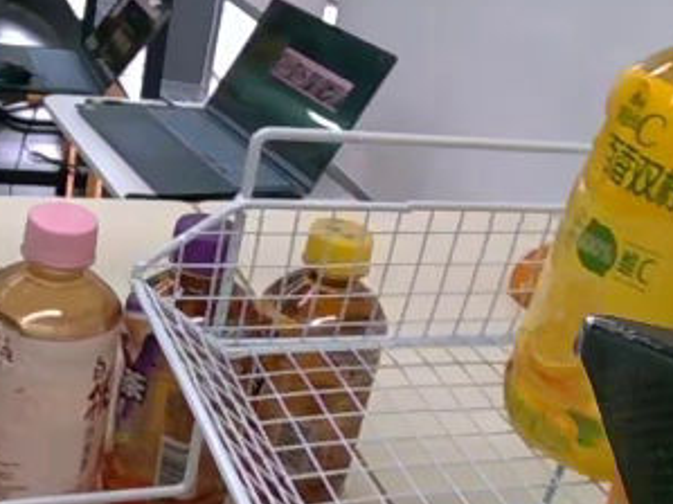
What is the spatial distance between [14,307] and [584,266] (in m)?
0.22

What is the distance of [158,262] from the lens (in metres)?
0.29

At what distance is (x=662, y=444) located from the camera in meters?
0.09

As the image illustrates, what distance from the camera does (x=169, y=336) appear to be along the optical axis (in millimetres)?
248

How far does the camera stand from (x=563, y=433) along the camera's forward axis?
0.30 m

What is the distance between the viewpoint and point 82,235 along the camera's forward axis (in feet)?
1.15

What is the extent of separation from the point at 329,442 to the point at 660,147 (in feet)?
0.72

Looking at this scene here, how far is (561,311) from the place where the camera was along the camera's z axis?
292 millimetres

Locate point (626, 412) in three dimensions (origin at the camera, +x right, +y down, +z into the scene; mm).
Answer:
(31, 18, 99)

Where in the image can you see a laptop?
(241,93)

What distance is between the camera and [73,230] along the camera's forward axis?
347mm

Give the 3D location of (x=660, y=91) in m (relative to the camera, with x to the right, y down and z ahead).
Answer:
(0.088, -0.044, 0.254)

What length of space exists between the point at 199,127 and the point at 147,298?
1.03m

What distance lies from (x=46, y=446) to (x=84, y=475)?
29 millimetres

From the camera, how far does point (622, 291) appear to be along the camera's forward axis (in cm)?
27.2

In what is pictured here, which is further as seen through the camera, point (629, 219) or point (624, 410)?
point (629, 219)
